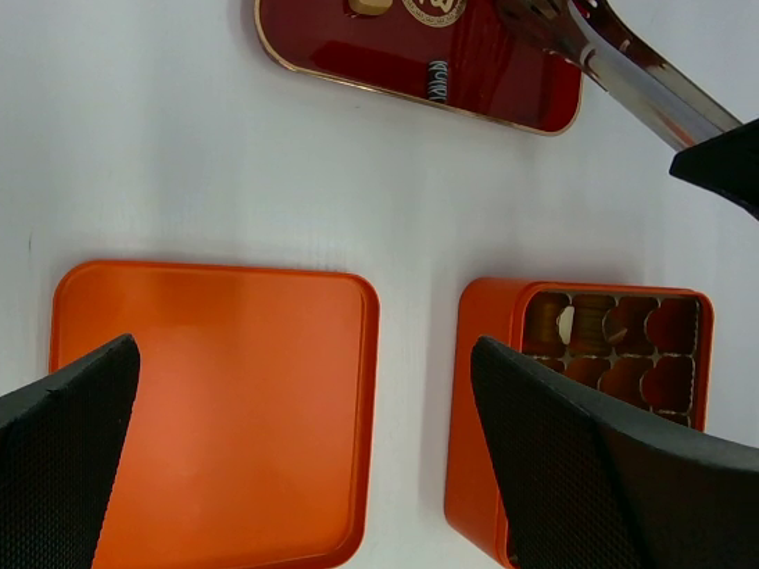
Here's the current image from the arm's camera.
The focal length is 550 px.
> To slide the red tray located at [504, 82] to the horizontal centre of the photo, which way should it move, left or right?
Left.
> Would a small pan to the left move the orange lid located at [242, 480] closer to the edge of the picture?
No.
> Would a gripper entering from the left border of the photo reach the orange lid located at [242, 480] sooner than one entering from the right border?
Yes.
